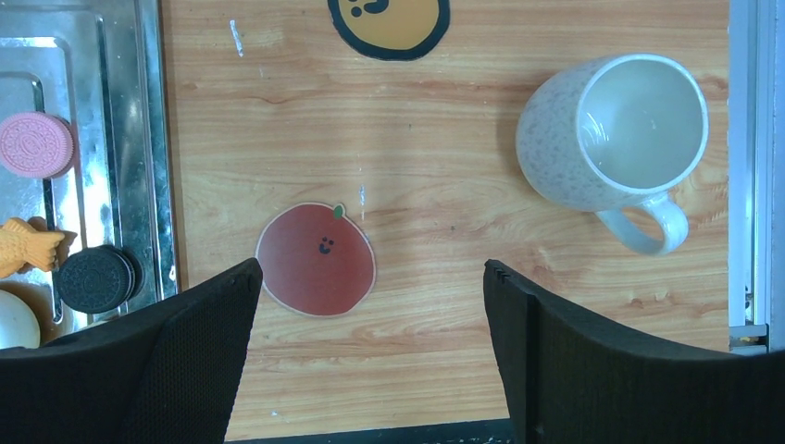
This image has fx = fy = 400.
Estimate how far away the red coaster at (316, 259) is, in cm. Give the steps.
True size ≈ 8.7 cm
Opposite edges: (279, 214), (350, 309)
Apparent size = √((350 − 279)² + (309 − 214)²) = 119 px
Depth = focal length × true size ÷ apparent size = 400 × 8.7 ÷ 119 = 29.2 cm
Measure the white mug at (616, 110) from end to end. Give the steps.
True size ≈ 9.3 cm
Opposite edges: (595, 214), (629, 53)
Apparent size = √((629 − 595)² + (214 − 53)²) = 165 px
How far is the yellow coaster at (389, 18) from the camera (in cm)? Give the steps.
True size ≈ 8.0 cm
Opposite edges: (337, 30), (446, 30)
Apparent size = 446 − 337 = 109 px
Depth = focal length × true size ÷ apparent size = 400 × 8.0 ÷ 109 = 29.4 cm
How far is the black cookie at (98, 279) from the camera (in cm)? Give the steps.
True size ≈ 4.5 cm
Opposite edges: (79, 251), (117, 307)
Apparent size = √((117 − 79)² + (307 − 251)²) = 68 px
Depth = focal length × true size ÷ apparent size = 400 × 4.5 ÷ 68 = 26.5 cm
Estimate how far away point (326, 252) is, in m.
0.292
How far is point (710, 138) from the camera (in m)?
0.312
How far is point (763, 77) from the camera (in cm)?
33.1
